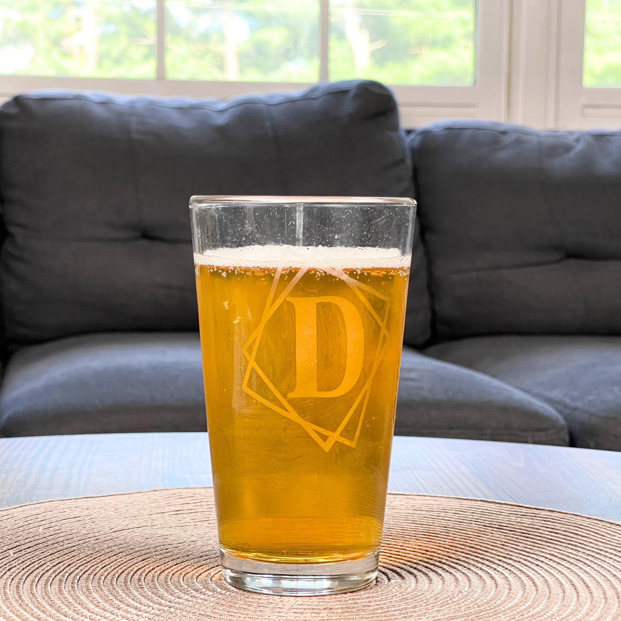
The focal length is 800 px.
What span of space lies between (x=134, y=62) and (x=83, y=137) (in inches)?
32.9

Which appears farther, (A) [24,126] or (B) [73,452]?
(A) [24,126]

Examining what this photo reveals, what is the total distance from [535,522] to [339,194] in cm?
132

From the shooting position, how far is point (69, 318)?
1.68 meters

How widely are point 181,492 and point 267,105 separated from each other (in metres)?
1.43

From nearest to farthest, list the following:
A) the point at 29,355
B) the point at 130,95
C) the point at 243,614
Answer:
1. the point at 243,614
2. the point at 29,355
3. the point at 130,95

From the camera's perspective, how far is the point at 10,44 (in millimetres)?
2393

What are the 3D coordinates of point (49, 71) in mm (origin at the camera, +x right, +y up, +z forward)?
(-785, 717, 2420)

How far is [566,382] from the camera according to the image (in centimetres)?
139

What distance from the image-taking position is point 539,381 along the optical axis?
1437 millimetres

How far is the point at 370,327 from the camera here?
1.29 feet

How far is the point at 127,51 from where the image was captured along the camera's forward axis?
2.45 metres

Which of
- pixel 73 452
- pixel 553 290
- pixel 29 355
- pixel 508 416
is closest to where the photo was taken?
pixel 73 452

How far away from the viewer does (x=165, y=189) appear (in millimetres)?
1716

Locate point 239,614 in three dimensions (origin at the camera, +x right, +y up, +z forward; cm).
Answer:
(-3, -13, 34)

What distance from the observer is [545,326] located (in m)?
1.88

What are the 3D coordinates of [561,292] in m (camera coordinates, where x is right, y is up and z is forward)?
(0.59, 0.04, 1.88)

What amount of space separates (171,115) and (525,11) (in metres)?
1.38

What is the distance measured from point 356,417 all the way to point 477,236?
1.57m

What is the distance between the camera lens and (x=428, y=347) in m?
1.91

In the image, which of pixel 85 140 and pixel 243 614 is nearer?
pixel 243 614

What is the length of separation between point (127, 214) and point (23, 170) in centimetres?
24

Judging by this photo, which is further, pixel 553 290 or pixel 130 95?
pixel 130 95
